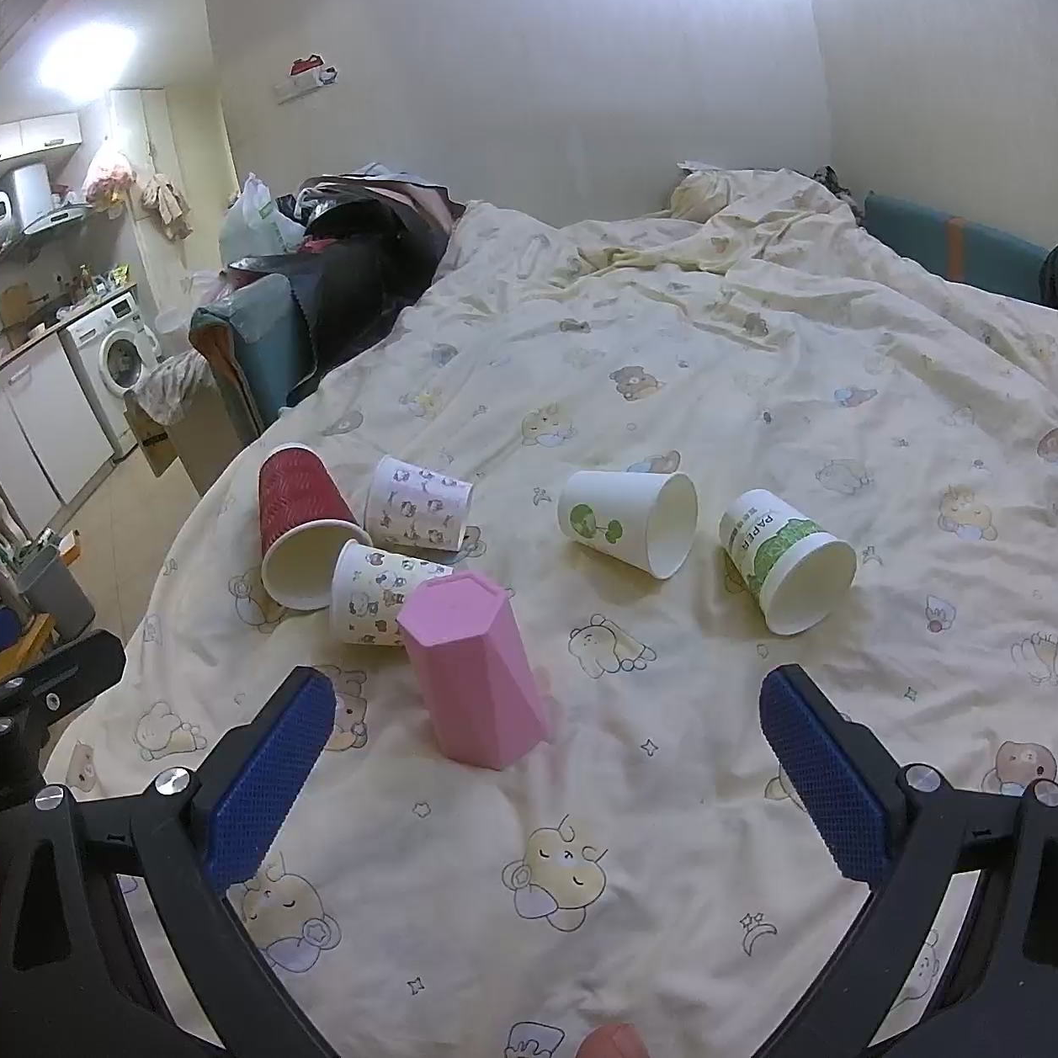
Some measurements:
<question>From the camera's view, which side of the paper cup at x=794, y=566 should I push, left or right, to slide it away from the pink hexagonal cup at x=462, y=638?</question>
<answer>left</answer>
<question>To push the paper cup at x=794, y=566 off the nearer of the photo's left and right edges, which side of it do I poke, left or right?</question>
<answer>left</answer>
